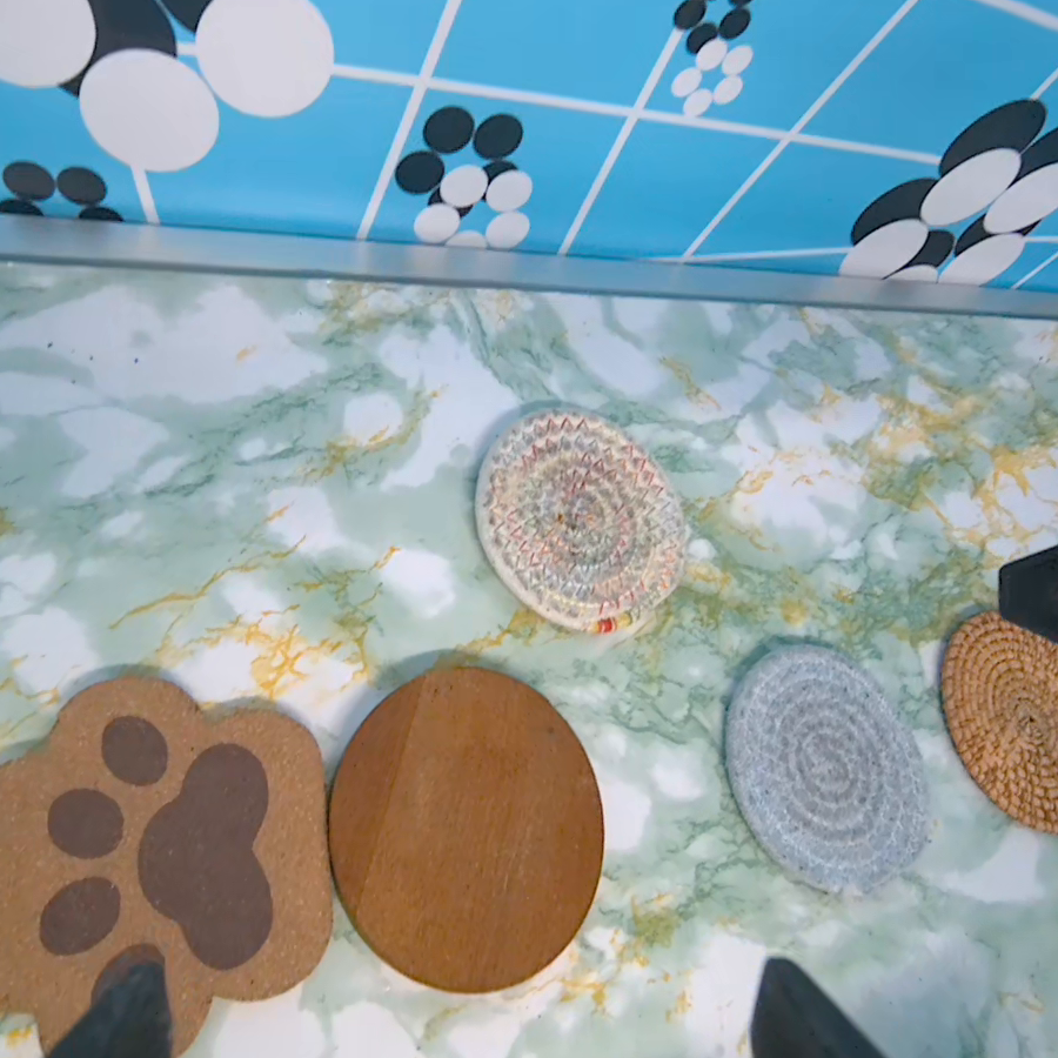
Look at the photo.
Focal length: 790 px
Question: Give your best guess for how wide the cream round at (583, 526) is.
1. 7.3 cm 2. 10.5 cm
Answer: 2

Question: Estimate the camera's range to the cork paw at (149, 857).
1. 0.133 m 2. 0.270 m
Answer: 2

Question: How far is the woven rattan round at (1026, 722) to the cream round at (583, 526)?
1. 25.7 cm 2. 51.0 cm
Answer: 1

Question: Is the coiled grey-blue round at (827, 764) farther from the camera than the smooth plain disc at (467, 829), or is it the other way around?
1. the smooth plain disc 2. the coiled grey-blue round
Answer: 2

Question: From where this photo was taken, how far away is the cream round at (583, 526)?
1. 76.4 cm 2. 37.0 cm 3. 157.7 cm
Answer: 2

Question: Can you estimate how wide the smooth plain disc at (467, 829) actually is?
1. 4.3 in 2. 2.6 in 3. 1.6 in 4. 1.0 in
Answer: 1

